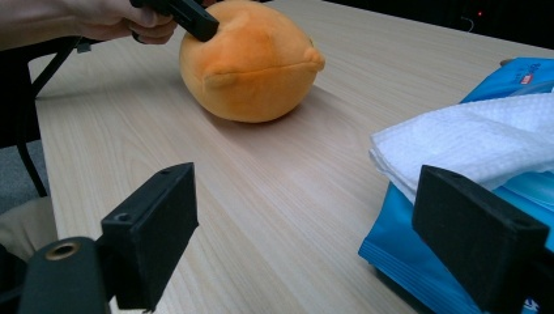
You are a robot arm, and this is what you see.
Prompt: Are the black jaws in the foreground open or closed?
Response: They are open.

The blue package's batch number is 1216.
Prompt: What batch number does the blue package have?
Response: The blue package's batch number is 1216.

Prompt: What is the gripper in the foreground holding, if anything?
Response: The gripper in the foreground isn't holding anything.

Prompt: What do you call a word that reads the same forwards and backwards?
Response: A palindrome.

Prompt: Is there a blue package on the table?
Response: Yes, there is.

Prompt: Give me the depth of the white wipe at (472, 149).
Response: ~127mm

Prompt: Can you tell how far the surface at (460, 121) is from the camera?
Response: ~144mm

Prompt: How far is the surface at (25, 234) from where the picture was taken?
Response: ~318mm

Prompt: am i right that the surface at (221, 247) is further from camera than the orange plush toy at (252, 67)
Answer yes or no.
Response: no

